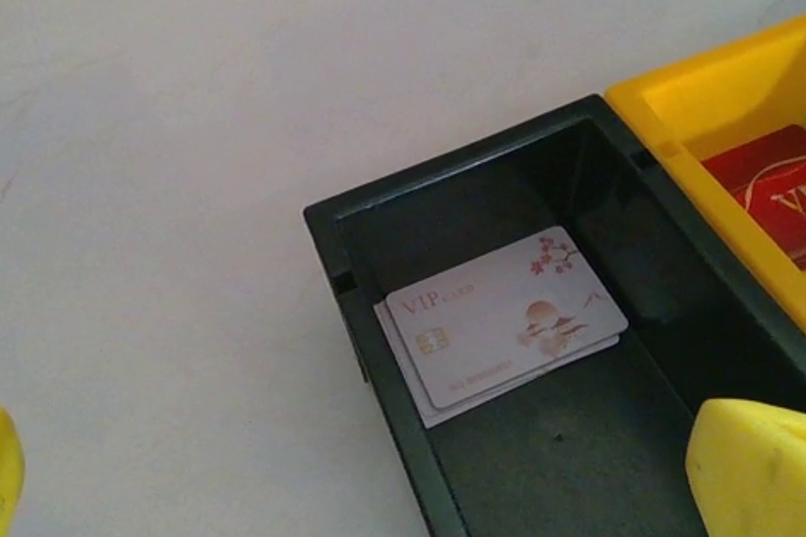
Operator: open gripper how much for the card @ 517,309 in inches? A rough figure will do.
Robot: approximately 2 inches
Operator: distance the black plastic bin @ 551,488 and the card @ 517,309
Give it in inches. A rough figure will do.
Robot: approximately 3 inches
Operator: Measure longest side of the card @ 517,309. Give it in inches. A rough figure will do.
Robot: approximately 3 inches
